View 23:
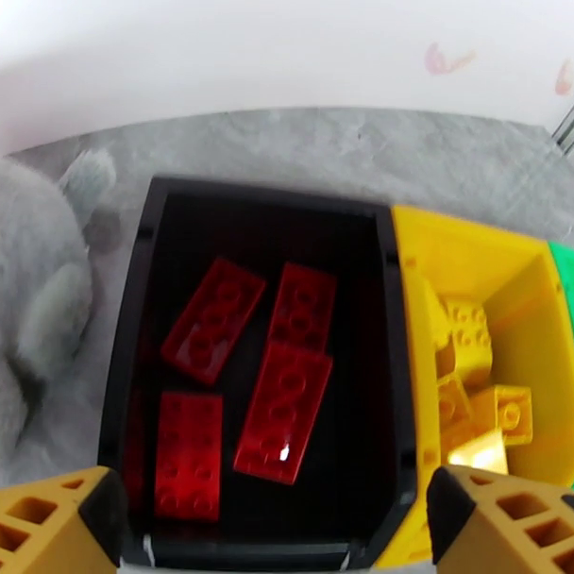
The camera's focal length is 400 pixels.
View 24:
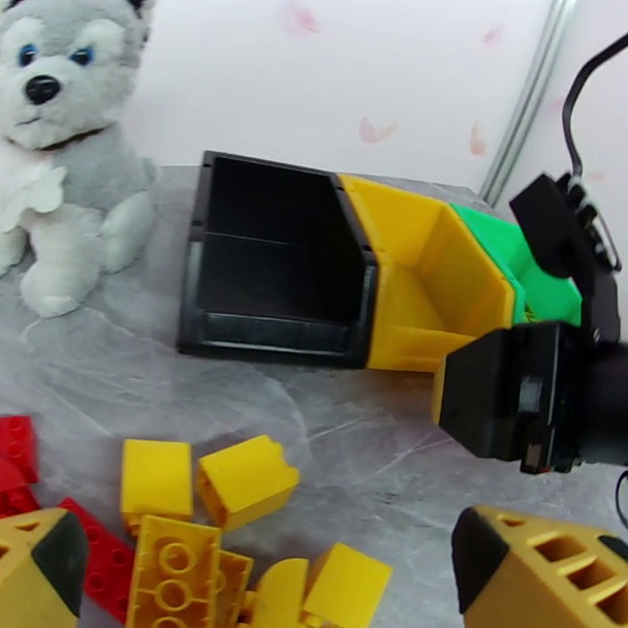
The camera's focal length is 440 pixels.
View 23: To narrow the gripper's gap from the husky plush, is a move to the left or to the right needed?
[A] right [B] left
B
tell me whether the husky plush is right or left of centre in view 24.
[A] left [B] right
A
